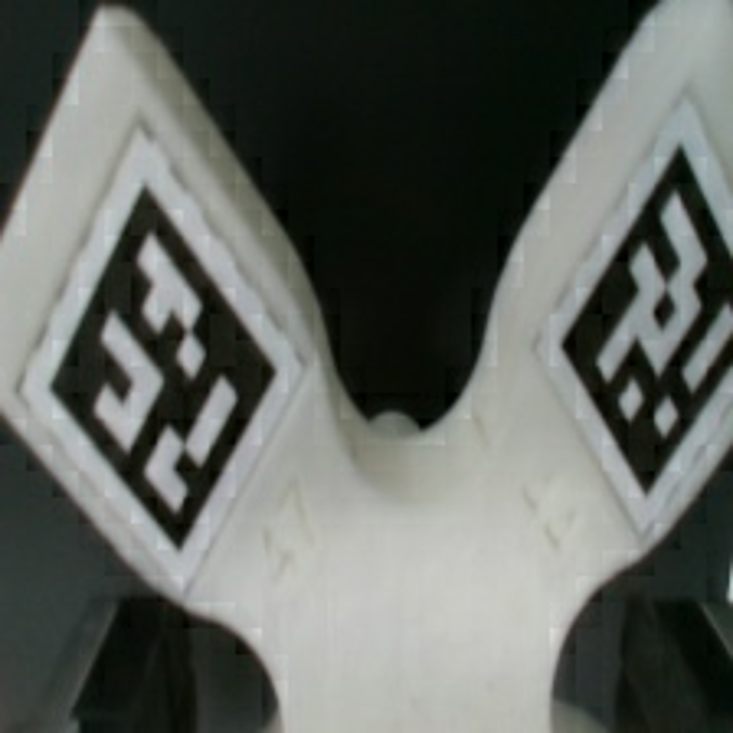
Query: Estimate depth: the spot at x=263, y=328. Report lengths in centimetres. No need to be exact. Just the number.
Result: 7
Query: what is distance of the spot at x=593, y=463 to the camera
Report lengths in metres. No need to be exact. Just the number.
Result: 0.07
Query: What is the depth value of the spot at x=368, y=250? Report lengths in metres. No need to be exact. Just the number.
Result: 0.10
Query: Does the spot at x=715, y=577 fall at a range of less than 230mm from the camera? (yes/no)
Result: Yes.
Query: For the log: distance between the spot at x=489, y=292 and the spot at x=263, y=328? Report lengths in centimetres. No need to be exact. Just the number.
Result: 6
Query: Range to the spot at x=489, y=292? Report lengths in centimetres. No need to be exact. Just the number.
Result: 11
